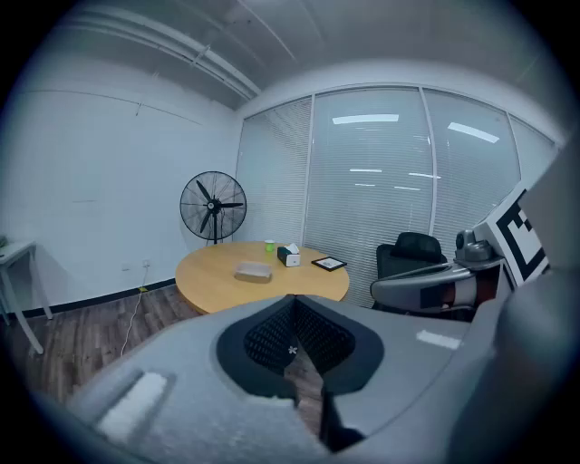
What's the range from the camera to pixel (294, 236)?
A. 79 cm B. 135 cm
B

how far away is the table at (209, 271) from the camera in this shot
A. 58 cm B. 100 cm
A

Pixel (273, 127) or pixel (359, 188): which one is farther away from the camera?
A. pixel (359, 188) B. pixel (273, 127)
B

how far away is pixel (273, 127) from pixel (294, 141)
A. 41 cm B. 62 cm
A

